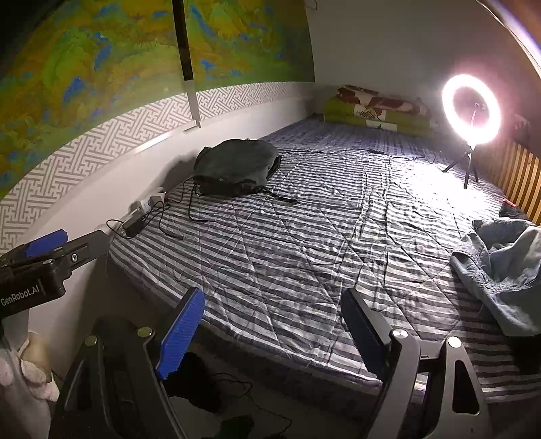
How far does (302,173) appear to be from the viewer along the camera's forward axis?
700 mm

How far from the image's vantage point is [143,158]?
0.644 metres

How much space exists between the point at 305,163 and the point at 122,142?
676 millimetres

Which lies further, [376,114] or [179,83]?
[376,114]

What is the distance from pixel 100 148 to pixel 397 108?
1.760 metres

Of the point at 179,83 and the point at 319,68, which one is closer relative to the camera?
the point at 179,83

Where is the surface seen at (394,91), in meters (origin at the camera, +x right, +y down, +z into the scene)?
(1.171, -1.298, 1.336)

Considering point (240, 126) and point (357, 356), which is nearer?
point (357, 356)

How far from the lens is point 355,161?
741mm

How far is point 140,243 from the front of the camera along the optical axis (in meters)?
0.517

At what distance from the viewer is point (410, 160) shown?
0.716 metres

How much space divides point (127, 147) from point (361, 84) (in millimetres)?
1994

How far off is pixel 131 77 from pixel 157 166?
0.384 m

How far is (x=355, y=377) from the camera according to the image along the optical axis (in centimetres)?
19.7

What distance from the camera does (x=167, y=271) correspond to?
0.418 m

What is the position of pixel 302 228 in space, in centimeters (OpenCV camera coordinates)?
(7.6, -0.3, 46.4)

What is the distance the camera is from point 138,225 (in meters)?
0.574

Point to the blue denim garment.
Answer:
(503, 266)
